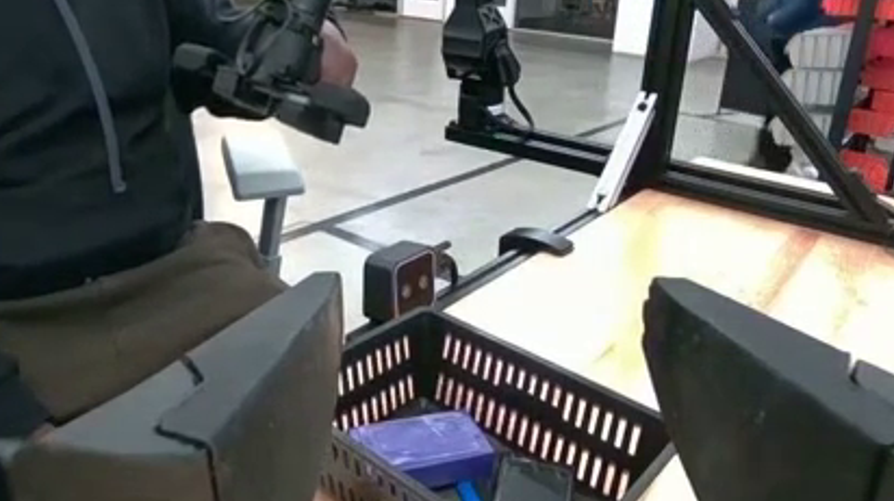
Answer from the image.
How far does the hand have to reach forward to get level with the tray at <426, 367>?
About 9.1 in along the axis.
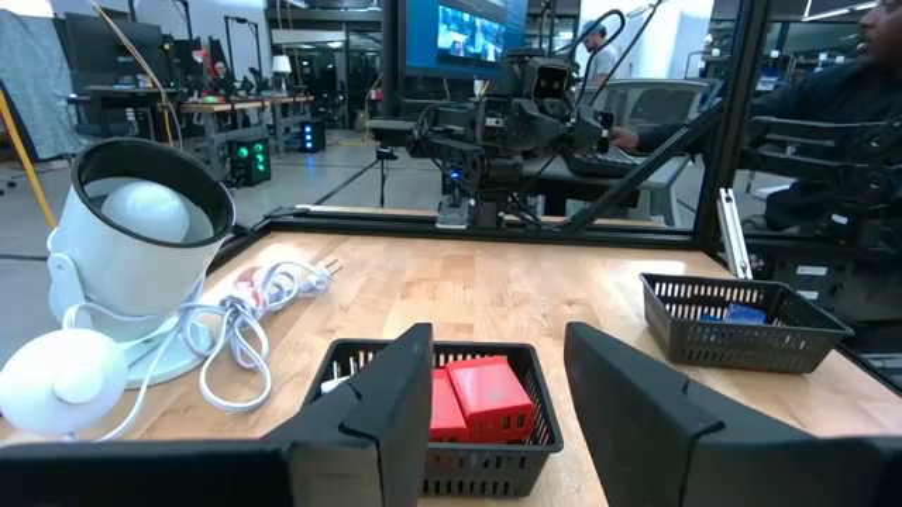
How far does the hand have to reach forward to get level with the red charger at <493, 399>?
About 5.7 in along the axis.
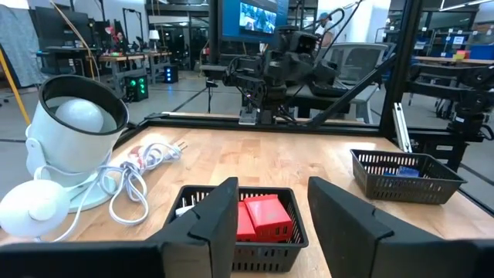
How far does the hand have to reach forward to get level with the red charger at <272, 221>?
About 5.5 in along the axis.
